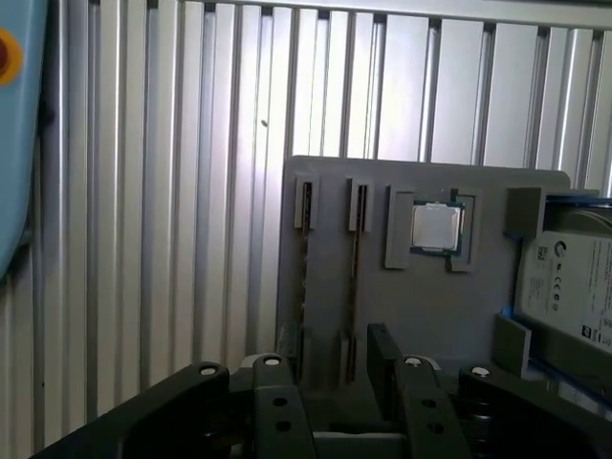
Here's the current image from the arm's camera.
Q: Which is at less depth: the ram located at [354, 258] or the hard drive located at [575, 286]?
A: hard drive
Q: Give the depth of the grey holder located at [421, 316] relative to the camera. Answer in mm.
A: 277
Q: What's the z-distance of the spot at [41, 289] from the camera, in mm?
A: 279
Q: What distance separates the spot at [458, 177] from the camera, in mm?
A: 268
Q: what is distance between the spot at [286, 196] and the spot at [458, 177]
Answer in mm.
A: 123
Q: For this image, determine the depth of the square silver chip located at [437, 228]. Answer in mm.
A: 262
